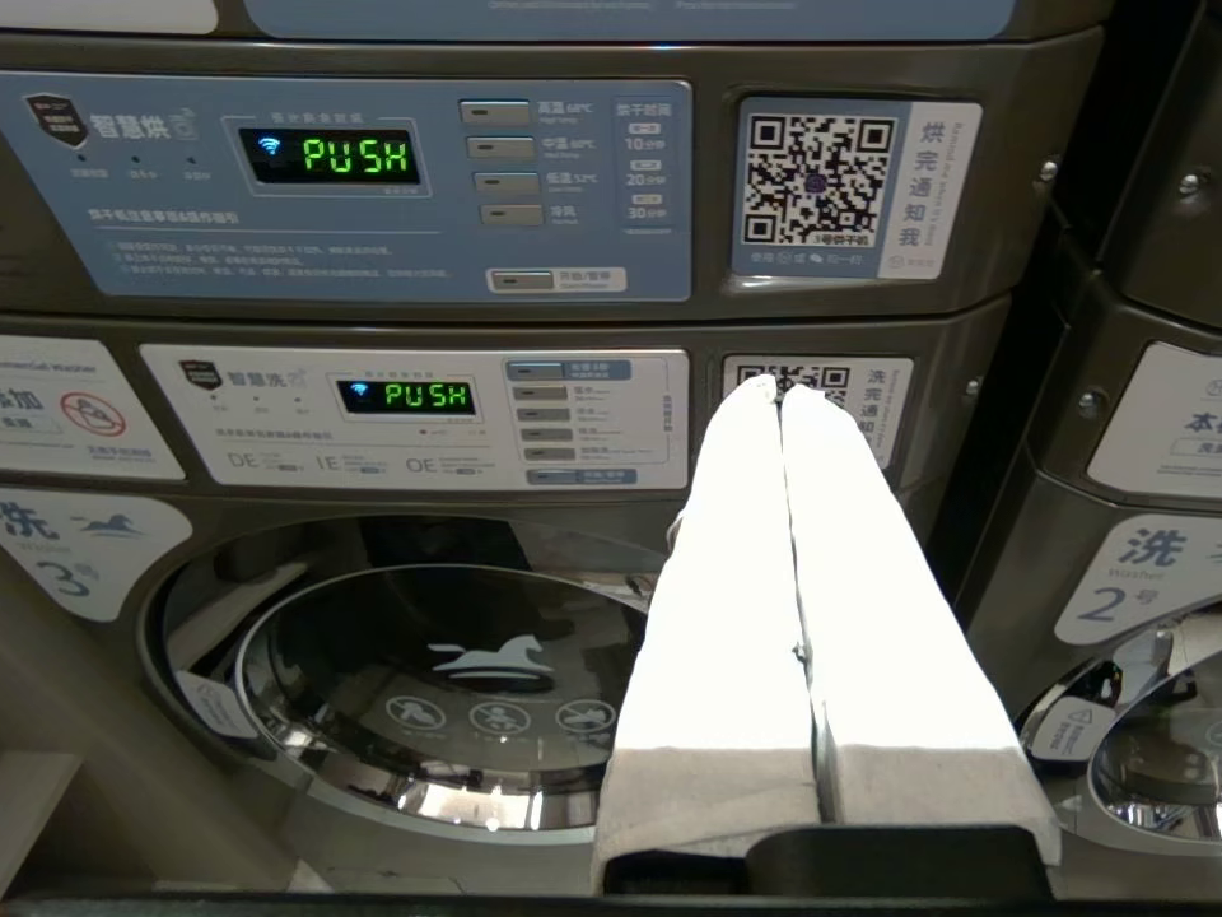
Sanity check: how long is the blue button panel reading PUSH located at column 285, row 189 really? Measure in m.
0.283
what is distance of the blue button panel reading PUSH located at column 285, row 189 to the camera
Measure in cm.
35.7
